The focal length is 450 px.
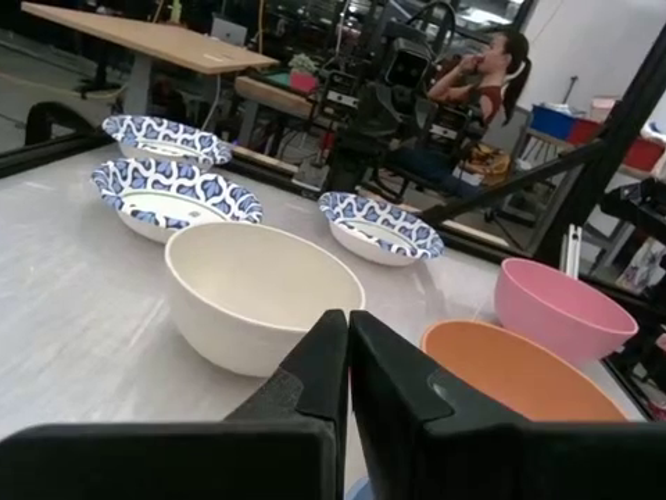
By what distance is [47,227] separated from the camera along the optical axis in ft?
1.465

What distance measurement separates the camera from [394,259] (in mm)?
634

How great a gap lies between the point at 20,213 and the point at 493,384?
1.621 ft

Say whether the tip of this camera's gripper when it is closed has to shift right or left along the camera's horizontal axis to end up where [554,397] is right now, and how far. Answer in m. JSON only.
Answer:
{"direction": "right", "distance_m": 0.174}

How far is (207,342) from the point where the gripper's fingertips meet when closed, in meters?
0.225

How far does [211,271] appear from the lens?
0.405m

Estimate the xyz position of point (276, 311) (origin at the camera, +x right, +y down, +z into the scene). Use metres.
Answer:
(-0.055, 0.059, 0.430)

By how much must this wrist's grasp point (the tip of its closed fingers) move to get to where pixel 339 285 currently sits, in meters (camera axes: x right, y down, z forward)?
(0.002, 0.011, 0.288)

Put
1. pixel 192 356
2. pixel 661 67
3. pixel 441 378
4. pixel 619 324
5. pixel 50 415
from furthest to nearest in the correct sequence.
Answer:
pixel 661 67
pixel 619 324
pixel 192 356
pixel 50 415
pixel 441 378

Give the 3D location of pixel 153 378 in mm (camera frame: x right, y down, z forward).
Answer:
(-132, 94, 319)

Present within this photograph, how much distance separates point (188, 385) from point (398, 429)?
0.959 ft

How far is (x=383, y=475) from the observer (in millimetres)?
75

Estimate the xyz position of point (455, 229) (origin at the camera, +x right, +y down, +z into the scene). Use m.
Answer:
(0.228, -0.038, 0.858)

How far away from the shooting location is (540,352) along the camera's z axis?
1.263ft

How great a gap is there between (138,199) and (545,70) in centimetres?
530.9

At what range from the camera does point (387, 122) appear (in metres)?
0.564

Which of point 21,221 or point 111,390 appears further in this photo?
point 21,221

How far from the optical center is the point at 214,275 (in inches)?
16.10

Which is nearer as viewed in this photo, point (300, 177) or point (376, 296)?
point (376, 296)

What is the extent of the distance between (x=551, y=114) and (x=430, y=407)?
5.697 m

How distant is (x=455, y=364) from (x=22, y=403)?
32.0 centimetres

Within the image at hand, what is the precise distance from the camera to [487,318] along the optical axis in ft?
2.036

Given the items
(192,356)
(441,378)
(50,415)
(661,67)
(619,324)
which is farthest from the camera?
(661,67)

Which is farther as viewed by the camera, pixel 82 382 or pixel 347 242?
pixel 347 242

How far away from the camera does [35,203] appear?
18.83 inches

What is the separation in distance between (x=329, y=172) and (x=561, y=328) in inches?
16.86

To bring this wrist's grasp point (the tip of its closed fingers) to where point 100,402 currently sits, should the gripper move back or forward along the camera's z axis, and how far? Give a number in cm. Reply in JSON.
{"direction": "forward", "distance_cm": 17.7}
